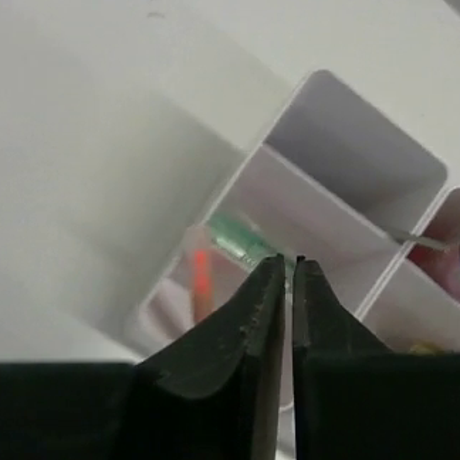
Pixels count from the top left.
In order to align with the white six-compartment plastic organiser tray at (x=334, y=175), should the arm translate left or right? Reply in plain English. For alignment with the white six-compartment plastic organiser tray at (x=334, y=175), the direction of travel is right.
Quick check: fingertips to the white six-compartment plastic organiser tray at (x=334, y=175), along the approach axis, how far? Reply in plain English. Only counting the approach direction, the white six-compartment plastic organiser tray at (x=334, y=175) is forward of the fingertip plane by 6.3 inches.
